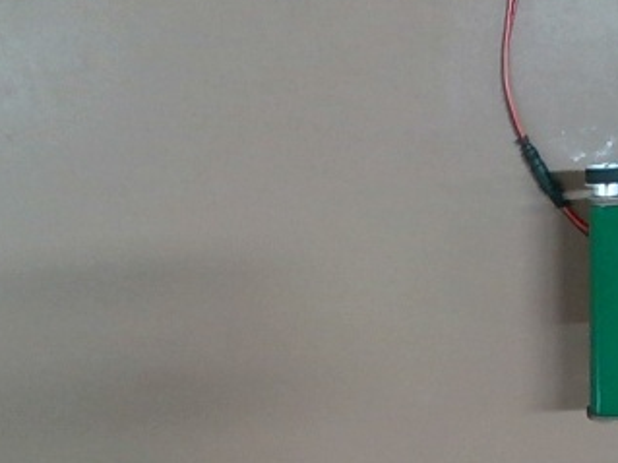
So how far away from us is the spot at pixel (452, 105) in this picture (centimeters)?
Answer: 55.0
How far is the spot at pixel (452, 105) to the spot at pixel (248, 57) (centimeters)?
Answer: 15.2
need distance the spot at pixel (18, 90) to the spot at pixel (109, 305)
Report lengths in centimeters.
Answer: 17.2
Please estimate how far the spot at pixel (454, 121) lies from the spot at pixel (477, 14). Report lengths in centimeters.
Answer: 7.6
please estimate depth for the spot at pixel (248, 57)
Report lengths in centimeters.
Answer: 55.9
